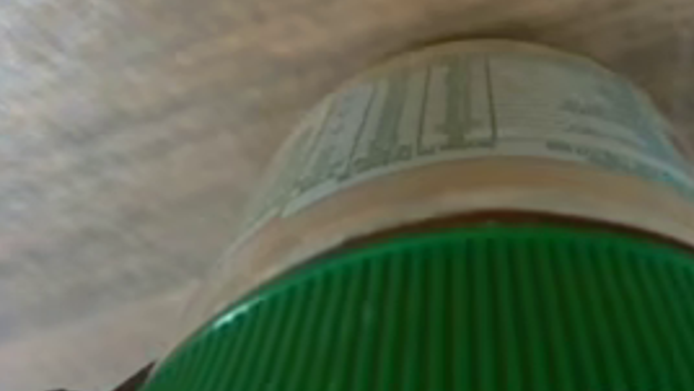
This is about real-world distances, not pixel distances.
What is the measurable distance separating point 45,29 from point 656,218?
8.9 centimetres

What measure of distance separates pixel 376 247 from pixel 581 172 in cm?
2.1

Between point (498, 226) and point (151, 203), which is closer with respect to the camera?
point (498, 226)

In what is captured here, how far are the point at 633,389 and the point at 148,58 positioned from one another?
0.09m

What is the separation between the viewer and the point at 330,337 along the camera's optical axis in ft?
0.21

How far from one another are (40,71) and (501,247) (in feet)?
0.27

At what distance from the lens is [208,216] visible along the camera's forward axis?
133 millimetres

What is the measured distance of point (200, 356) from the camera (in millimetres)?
71

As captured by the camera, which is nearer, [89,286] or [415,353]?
[415,353]

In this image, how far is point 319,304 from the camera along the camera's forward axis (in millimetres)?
67

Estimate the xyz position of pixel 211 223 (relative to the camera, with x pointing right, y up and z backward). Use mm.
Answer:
(-19, -4, -133)

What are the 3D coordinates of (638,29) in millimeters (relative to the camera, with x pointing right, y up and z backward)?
(42, 24, -115)

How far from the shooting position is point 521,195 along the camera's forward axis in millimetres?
72

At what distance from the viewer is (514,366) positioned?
0.06m

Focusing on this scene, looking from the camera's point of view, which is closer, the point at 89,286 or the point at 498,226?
the point at 498,226

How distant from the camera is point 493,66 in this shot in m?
0.11

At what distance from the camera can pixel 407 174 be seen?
0.08 m

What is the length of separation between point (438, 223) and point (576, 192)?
0.01m

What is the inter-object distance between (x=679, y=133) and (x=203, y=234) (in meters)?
0.07

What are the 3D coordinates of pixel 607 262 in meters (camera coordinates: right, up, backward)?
(0.020, -0.005, -0.064)

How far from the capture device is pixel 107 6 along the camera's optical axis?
121 millimetres
